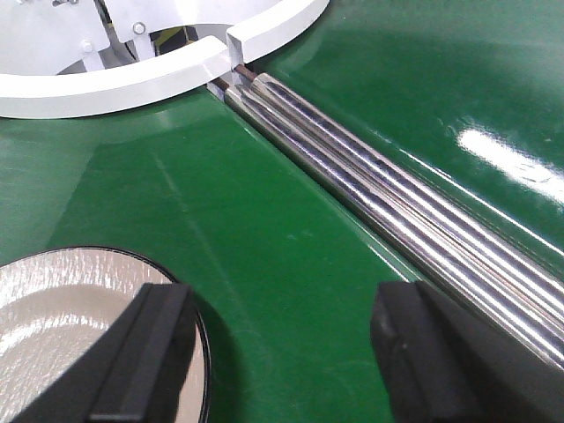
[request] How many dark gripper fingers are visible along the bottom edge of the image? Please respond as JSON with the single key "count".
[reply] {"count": 2}
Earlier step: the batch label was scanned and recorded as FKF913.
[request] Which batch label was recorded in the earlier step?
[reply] The recorded batch label was FKF913.
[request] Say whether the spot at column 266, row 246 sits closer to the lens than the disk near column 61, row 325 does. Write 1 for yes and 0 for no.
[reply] 0
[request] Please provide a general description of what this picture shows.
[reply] The picture shows a glossy green surface with a pale round object at the lower left, shiny metallic strips running diagonally on the right, a curved white structure at the top, and dark gripper fingers at the bottom edge.
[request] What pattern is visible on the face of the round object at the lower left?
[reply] Faint, wavy streaks
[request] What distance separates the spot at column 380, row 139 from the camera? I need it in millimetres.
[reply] 474 millimetres
